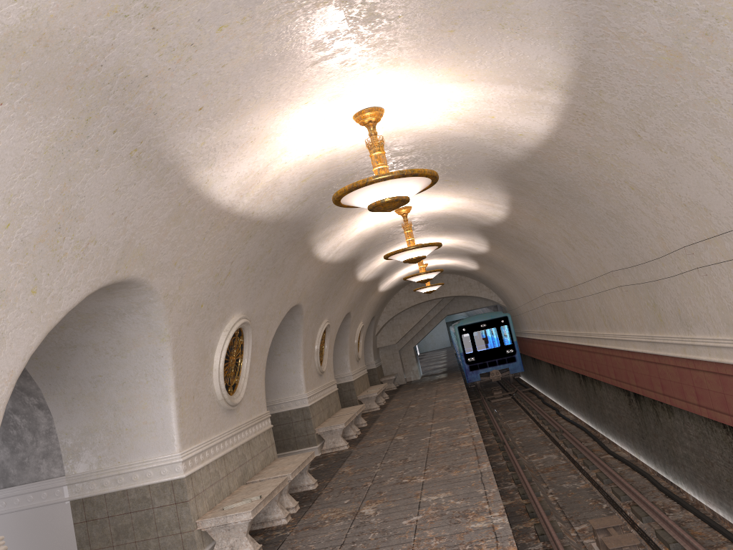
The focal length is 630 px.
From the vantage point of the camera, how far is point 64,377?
6581mm

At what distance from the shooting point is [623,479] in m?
9.26

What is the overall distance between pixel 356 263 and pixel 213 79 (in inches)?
373

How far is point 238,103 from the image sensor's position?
472cm

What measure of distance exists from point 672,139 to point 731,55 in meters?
1.33

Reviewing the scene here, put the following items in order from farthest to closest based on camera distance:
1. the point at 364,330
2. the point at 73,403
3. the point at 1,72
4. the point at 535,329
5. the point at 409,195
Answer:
the point at 364,330 > the point at 535,329 > the point at 73,403 > the point at 409,195 > the point at 1,72

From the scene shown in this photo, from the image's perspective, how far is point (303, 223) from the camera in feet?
27.9

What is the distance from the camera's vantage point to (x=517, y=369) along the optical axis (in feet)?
77.3

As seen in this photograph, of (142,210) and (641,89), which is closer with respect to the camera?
(641,89)

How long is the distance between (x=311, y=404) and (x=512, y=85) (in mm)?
8777

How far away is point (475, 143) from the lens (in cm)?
713

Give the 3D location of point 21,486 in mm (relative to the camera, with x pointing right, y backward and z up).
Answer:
(-3680, -6764, -2254)

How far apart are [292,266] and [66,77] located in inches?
249

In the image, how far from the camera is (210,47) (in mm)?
3905

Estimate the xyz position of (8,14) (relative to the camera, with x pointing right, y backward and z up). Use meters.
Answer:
(-1.57, -2.79, 1.15)

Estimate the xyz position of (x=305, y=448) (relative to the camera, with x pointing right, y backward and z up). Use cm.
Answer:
(-120, -1243, -340)

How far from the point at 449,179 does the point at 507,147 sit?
1.96 m

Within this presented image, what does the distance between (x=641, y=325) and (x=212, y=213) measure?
5.99m

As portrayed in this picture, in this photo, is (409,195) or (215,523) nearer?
(409,195)

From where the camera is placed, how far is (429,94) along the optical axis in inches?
224

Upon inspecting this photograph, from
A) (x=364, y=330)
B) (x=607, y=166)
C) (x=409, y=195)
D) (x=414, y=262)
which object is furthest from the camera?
(x=364, y=330)

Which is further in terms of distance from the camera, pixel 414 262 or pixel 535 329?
pixel 535 329

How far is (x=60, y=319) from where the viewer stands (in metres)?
4.50
